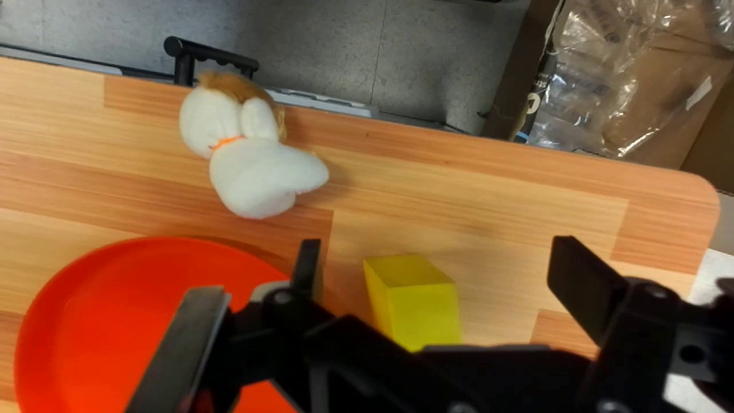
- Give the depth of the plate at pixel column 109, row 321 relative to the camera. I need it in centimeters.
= 22.8
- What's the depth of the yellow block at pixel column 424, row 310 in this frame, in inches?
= 6.7
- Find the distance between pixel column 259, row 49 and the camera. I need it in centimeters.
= 75.4
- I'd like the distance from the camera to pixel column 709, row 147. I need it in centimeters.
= 65.0
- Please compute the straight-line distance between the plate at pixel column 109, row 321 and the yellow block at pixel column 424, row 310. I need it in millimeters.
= 174
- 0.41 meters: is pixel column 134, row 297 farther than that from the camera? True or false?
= false
